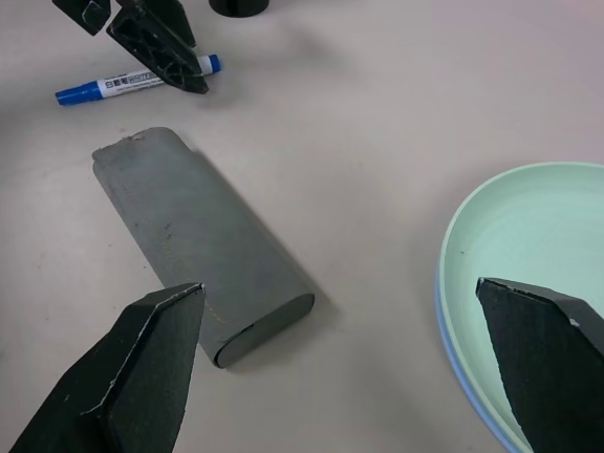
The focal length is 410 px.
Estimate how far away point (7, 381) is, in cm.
20.3
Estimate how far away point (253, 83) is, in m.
0.33
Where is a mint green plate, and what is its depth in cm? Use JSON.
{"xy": [551, 224], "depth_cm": 25.0}
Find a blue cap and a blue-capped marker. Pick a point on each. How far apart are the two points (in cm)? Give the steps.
Blue cap: at (82, 93), depth: about 31.7 cm
Blue-capped marker: at (143, 79), depth: about 32.4 cm
Difference in the image plane: about 4.7 cm
Depth difference = 32.4 - 31.7 = 0.7 cm
Distance = sqrt(difference in the image plane^2 + depth difference^2) = sqrt(4.7^2 + 0.7^2) = 4.8 cm
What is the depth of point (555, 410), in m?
0.07
